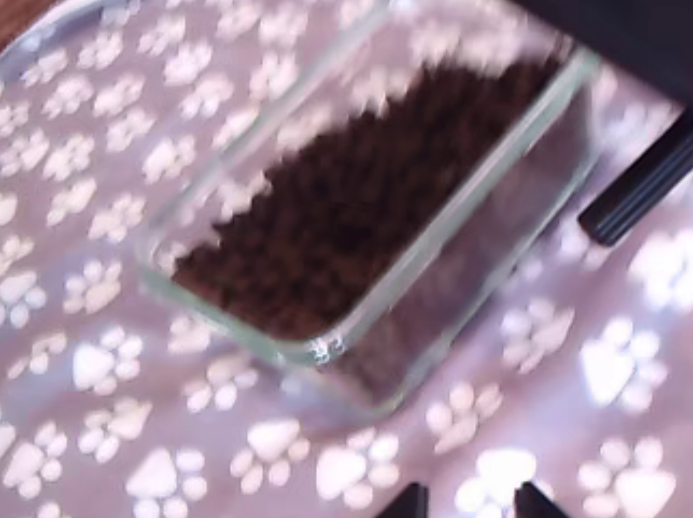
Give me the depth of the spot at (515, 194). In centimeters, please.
37.0
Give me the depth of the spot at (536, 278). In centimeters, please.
38.3
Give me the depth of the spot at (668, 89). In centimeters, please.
19.3
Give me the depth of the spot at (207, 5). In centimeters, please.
63.0
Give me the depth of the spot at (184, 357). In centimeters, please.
43.2
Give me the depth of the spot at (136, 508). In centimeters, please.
38.6
